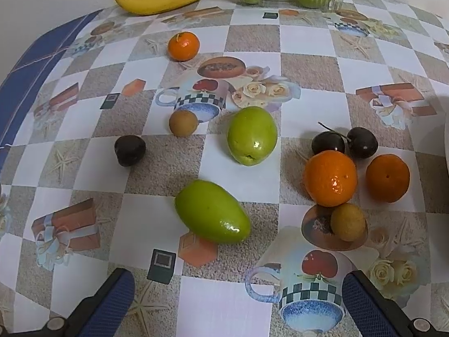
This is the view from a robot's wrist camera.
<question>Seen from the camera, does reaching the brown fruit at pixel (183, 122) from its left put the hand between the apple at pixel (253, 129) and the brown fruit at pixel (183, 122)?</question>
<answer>no</answer>
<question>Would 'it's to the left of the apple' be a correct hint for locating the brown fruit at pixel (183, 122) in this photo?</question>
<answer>yes</answer>
